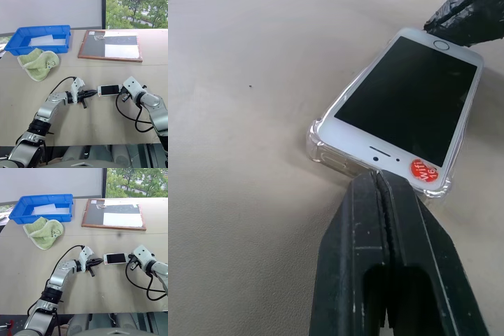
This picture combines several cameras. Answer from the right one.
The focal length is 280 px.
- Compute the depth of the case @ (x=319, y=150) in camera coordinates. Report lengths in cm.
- Depth: 10.6 cm.
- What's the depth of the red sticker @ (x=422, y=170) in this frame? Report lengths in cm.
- Its depth is about 10.8 cm.
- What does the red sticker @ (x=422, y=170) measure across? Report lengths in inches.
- My estimate is 0.4 in.
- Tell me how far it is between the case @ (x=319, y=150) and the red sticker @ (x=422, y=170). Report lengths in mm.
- They're about 41 mm apart.
